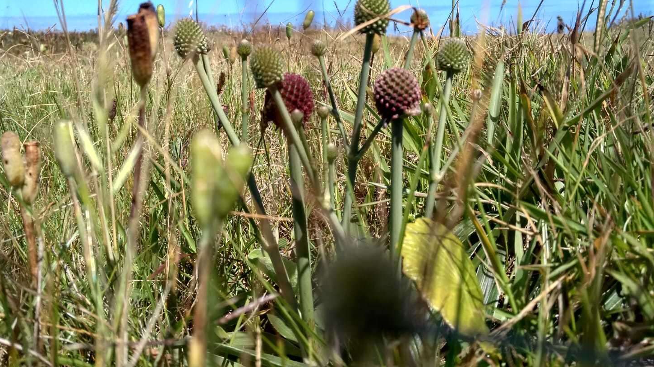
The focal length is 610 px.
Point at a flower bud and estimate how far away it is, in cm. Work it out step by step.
Position in the image: (65, 147)
Opposite edges: (60, 120), (69, 177)
Size in pixels = sqrt((69 - 60)^2 + (177 - 120)^2) = 58 px
Real size: about 2.1 cm
Depth = focal length * real size / size in pixels = 610 * 2.1 / 58 = 22.1 cm
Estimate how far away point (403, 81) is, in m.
0.248
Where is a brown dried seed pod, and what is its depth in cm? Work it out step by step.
Position in the image: (140, 49)
Opposite edges: (136, 13), (143, 86)
Size in pixels = sqrt((143 - 136)^2 + (86 - 13)^2) = 73 px
Real size: about 2.5 cm
Depth = focal length * real size / size in pixels = 610 * 2.5 / 73 = 20.9 cm
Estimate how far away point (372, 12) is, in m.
0.262
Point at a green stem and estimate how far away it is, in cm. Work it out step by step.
Position in the image: (253, 188)
Opposite edges: (199, 58), (294, 305)
Size in pixels = sqrt((294 - 199)^2 + (305 - 58)^2) = 265 px
Real size: about 11.1 cm
Depth = focal length * real size / size in pixels = 610 * 11.1 / 265 = 25.6 cm
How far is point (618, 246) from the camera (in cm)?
25.3
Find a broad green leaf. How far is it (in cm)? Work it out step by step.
Position in the image: (444, 276)
Opposite edges: (414, 222), (477, 333)
Size in pixels = sqrt((477 - 414)^2 + (333 - 222)^2) = 128 px
Real size: about 5.1 cm
Depth = focal length * real size / size in pixels = 610 * 5.1 / 128 = 24.3 cm
